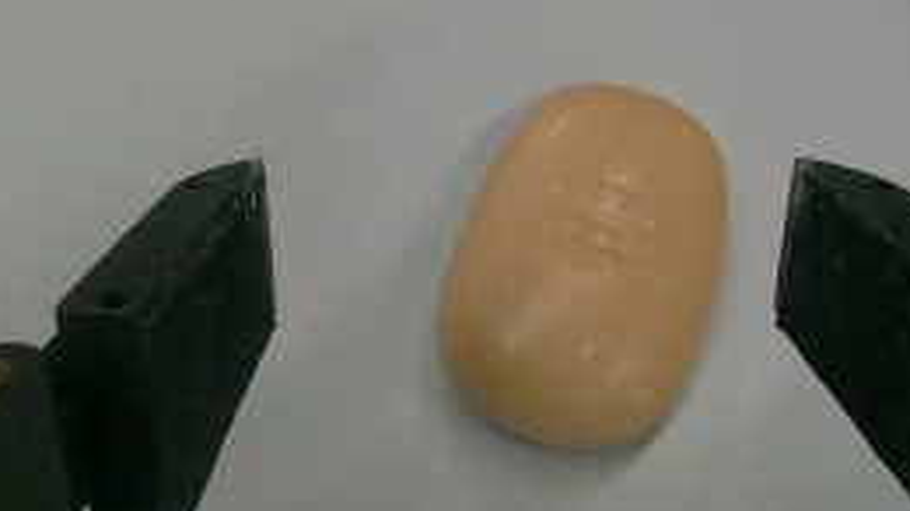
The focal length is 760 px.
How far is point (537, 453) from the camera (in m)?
0.165
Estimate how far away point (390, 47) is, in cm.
23.0
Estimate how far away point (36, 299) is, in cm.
18.4
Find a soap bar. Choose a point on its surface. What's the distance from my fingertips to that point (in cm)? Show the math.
Where the fingertips would meet: at (509, 215), depth ≈ 11.4 cm
Soap bar: at (586, 260), depth ≈ 16.5 cm
Forward = object depth - fingertip depth = 16.5 - 11.4 = 5.1 cm
Right of the fingertips ≈ 2.1 cm
Down from the fingertips ≈ 1.3 cm
Distance = √(forward² + right² + down²) = √(5.1² + 2.1² + 1.3²) = 5.7 cm
